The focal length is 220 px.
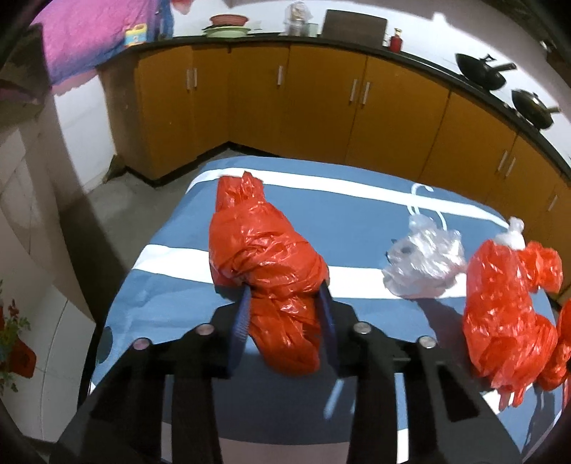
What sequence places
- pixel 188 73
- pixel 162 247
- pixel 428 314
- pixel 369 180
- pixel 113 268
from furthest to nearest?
pixel 188 73 → pixel 113 268 → pixel 369 180 → pixel 162 247 → pixel 428 314

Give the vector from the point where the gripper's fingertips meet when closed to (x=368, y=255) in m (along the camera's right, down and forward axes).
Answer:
(0.074, -0.014, 0.056)

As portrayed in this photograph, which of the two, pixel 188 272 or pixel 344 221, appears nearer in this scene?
pixel 188 272

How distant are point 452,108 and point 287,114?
818 millimetres

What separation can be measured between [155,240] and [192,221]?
0.132ft

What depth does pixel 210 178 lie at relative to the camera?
250 mm

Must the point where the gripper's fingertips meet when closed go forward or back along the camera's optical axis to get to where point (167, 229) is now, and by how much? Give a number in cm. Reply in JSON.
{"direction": "forward", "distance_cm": 5.3}

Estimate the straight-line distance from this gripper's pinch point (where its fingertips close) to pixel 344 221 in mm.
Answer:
113

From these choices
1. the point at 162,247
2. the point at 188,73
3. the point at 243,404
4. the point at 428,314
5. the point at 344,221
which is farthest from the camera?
the point at 188,73

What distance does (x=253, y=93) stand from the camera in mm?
1038

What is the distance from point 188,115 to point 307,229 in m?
1.117

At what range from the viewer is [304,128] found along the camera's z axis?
1.042 meters

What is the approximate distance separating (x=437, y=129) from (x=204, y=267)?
3.327 feet

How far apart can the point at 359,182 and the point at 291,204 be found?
0.364 feet

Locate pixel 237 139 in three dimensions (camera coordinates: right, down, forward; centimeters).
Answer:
(-31.1, -59.8, 130.3)

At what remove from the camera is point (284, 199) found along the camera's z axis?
230mm

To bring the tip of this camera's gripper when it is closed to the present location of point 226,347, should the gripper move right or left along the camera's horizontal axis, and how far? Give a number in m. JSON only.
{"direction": "left", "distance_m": 0.021}

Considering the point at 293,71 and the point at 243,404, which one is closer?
the point at 243,404

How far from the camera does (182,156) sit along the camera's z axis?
1.095 metres

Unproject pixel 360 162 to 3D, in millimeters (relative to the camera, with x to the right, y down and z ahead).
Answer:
(373, -344, 1008)

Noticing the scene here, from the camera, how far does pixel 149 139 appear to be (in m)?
0.856

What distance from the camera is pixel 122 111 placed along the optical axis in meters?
0.798

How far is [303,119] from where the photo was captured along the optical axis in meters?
1.011

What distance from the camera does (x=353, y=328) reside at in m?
0.076

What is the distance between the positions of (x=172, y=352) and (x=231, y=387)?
6.3 centimetres

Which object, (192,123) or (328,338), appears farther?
(192,123)

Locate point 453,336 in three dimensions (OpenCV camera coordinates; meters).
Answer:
(0.141, 0.087, 0.129)
